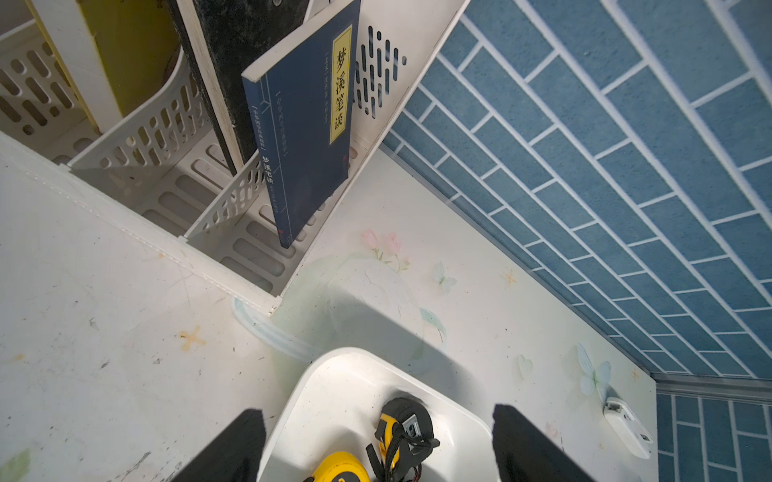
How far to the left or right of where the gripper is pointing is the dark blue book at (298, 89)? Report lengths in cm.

Best guess: 5.5 centimeters left.

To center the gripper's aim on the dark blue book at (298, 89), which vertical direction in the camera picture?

Move the hand up.

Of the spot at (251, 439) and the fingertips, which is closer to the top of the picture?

The fingertips are nearer the top of the picture than the spot at (251, 439).

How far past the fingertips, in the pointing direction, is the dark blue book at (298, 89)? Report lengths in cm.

15.5 centimeters ahead.

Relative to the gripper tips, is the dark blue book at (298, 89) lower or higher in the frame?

The dark blue book at (298, 89) is higher in the frame.

